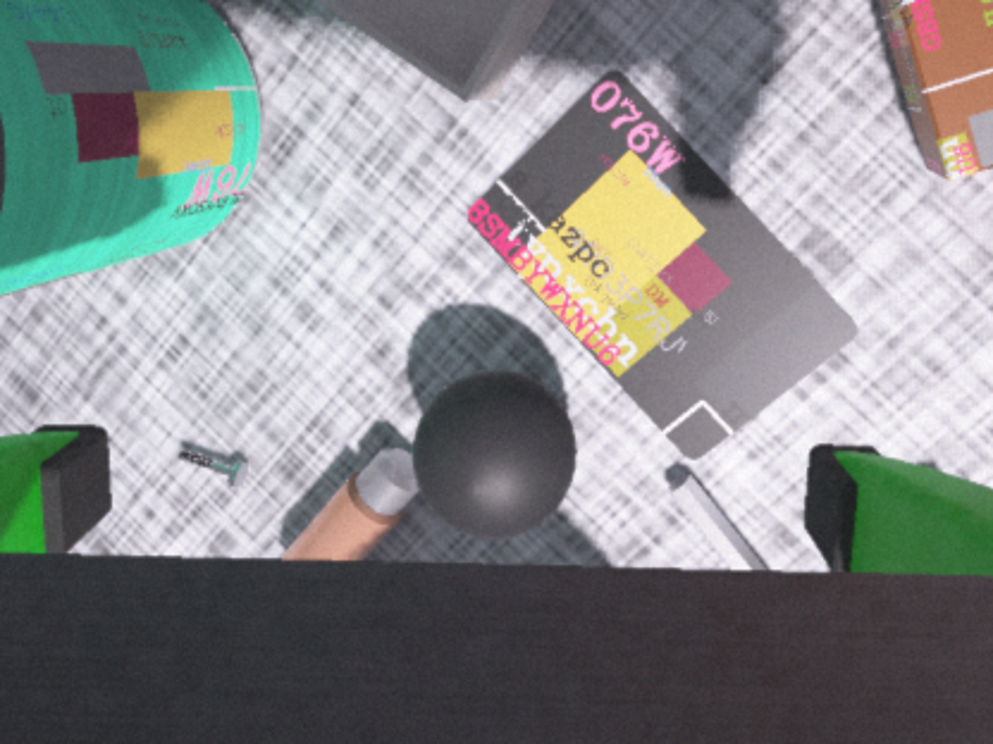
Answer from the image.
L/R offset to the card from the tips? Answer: 0.042 m to the right.
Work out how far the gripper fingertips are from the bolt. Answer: 0.139 m, roughly.
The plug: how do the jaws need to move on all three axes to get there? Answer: About 0.034 m to the left, 0.048 m down and 0.086 m forward.
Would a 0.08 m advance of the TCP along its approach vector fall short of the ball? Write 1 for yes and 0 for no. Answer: 0
